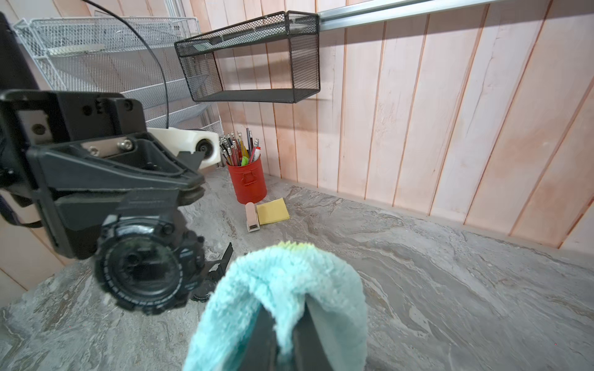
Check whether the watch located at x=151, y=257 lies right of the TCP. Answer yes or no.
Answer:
No
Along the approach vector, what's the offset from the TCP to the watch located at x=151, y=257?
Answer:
Around 1.8 centimetres forward.
